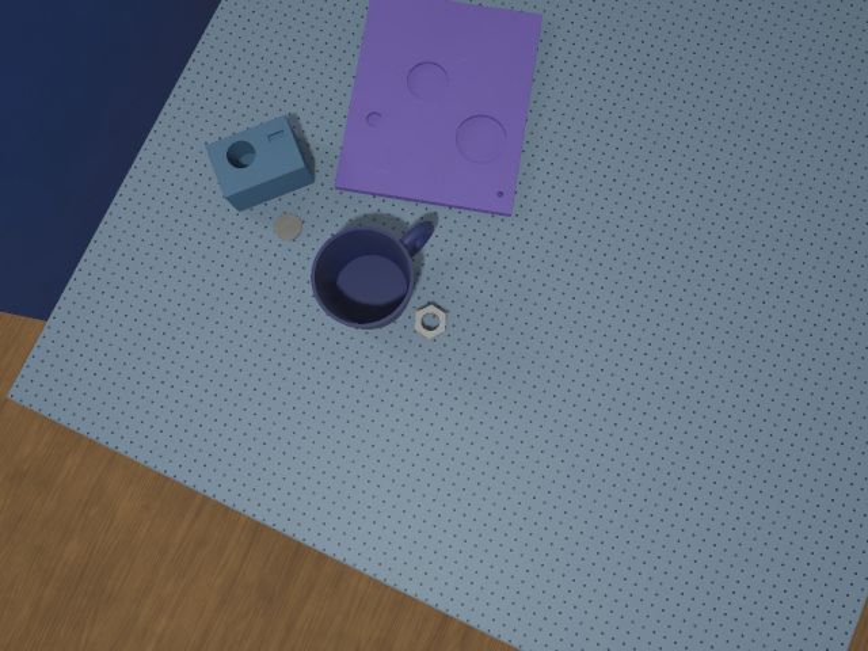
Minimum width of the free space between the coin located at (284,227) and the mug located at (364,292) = 4.9 cm
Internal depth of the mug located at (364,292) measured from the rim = 6.2 cm
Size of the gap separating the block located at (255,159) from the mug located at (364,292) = 7.5 cm
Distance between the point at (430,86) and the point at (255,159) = 17.3 cm
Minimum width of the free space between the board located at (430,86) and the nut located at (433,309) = 9.2 cm
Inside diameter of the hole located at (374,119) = 1.4 cm
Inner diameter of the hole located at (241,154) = 2.5 cm
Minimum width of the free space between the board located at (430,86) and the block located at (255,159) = 2.0 cm
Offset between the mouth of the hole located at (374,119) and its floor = 0.4 cm
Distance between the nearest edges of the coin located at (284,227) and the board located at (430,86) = 4.2 cm
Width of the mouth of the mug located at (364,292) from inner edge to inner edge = 7.5 cm
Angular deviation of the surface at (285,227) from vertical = 90°
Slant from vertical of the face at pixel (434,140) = 90°
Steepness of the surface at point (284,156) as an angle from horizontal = 0°
